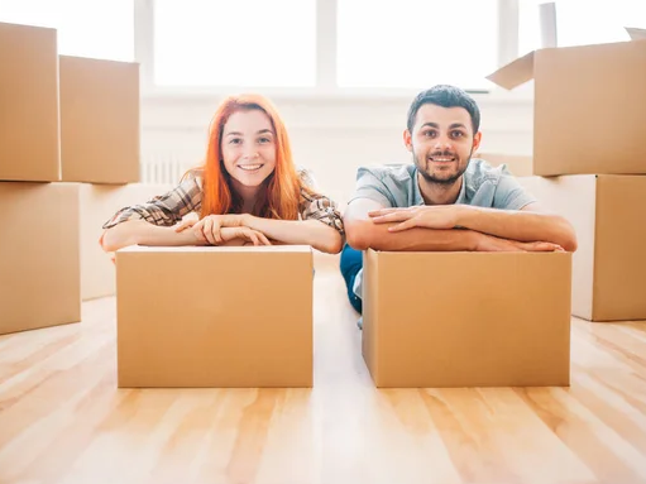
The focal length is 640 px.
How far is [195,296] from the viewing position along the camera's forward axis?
3.94 feet

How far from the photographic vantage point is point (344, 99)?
3.13 meters

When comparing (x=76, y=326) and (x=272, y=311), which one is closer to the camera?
(x=272, y=311)

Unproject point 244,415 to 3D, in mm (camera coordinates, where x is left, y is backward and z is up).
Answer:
(130, -1067, -288)

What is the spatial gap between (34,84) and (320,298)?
3.82 ft

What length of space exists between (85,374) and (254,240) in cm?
45

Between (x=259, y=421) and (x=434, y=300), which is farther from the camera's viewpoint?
(x=434, y=300)

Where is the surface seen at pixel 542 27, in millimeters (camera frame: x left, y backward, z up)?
(-709, -2079, 693)

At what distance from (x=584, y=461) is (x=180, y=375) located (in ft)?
2.33

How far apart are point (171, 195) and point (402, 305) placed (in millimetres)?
766

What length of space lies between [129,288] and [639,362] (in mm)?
1112

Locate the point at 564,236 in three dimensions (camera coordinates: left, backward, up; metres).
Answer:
(-0.48, -1.29, 0.01)

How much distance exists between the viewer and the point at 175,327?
1.20 metres

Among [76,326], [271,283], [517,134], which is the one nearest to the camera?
[271,283]

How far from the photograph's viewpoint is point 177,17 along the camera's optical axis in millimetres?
3227

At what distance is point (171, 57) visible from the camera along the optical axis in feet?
10.7

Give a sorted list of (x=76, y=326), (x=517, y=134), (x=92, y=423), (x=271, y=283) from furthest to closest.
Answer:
1. (x=517, y=134)
2. (x=76, y=326)
3. (x=271, y=283)
4. (x=92, y=423)

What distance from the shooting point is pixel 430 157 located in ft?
4.64

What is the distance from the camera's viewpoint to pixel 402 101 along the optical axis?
124 inches

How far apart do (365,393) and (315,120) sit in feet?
7.02

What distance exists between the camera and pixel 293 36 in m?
3.25

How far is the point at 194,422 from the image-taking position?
1031 millimetres
